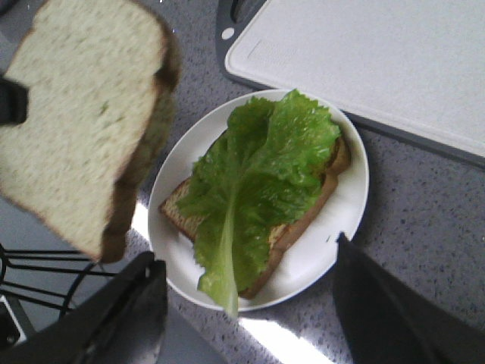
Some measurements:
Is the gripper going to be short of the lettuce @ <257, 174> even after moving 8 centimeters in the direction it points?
Yep

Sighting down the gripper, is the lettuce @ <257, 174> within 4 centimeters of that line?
Yep

